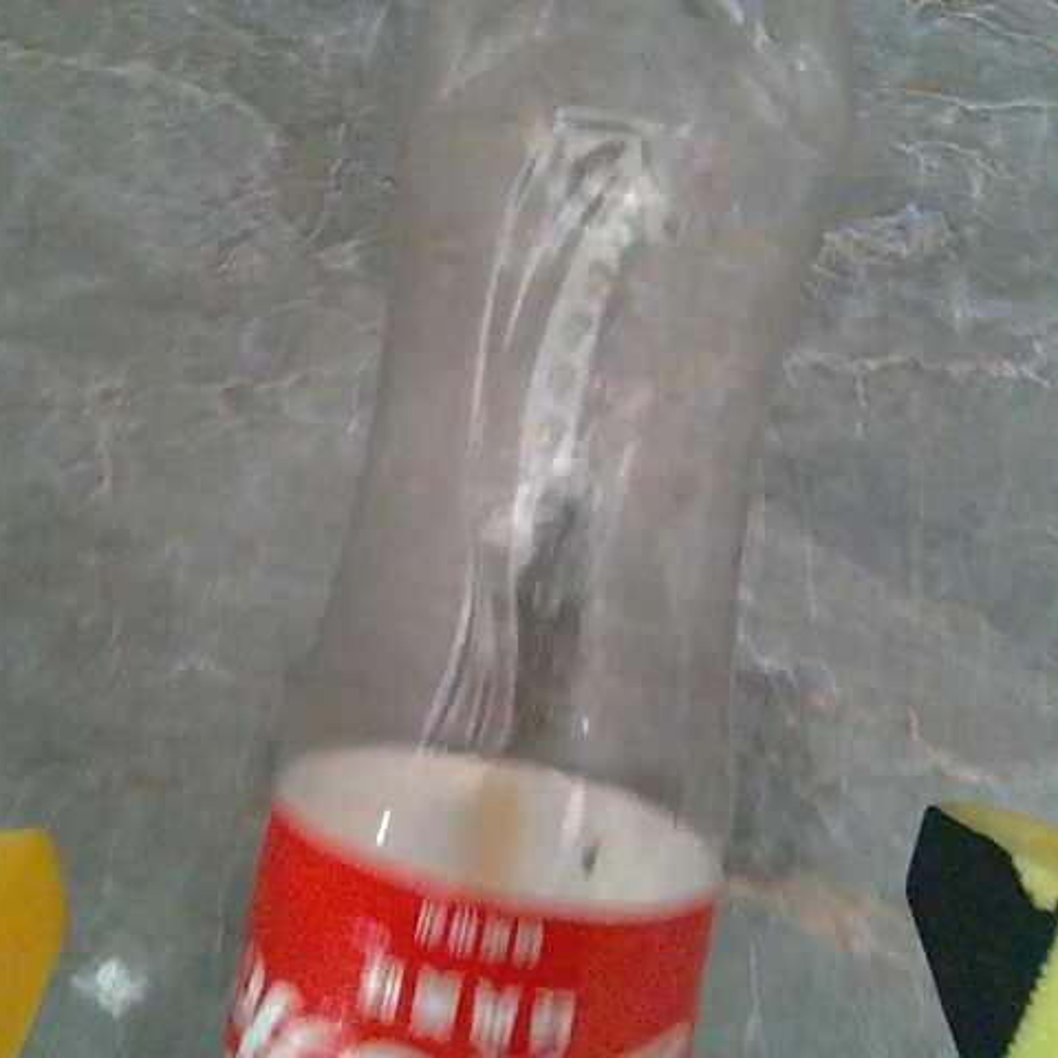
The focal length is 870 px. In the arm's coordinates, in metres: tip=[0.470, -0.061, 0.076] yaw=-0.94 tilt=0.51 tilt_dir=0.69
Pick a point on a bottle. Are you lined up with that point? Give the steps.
Bottle: at (490, 876)
Going straight down, the gripper lands at: (483, 846)
Gap right in the image: about 0.000 m
Gap up in the image: about -0.003 m
Image right, in the arm's axes = (cos(yaw), sin(yaw)) = (cos(-0.94), sin(-0.94)) = (0.590, -0.808)
Image up, in the arm's axes = (-sin(yaw), cos(yaw)) = (0.808, 0.590)
Move = gap right * image right + gap up * image up = 0.000 * (0.590, -0.808) + (-0.003) * (0.808, 0.590) = (-0.002, -0.002) m
Goal = tip + move = (0.470, -0.061) + (-0.002, -0.002) = (0.468, -0.063) m
Length of the move = sqrt((-0.002)^2 + (-0.002)^2) = 0.003 m
Lined up (within 0.02 m)? 0.003 < 0.02, so yes
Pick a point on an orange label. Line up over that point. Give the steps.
Orange label: at (366, 959)
Going straight down, the gripper lands at: (483, 846)
Gap right in the image: about -0.012 m
Gap up in the image: about -0.012 m
Image right, in the arm's axes = (cos(yaw), sin(yaw)) = (cos(-0.94), sin(-0.94)) = (0.590, -0.808)
Image up, in the arm's axes = (-sin(yaw), cos(yaw)) = (0.808, 0.590)
Move = gap right * image right + gap up * image up = -0.012 * (0.590, -0.808) + (-0.012) * (0.808, 0.590) = (-0.017, 0.003) m
Goal = tip + move = (0.470, -0.061) + (-0.017, 0.003) = (0.453, -0.058) m
Length of the move = sqrt((-0.017)^2 + 0.003^2) = 0.017 m
Lined up to begin with (within 0.02 m)? 0.017 < 0.02, so yes
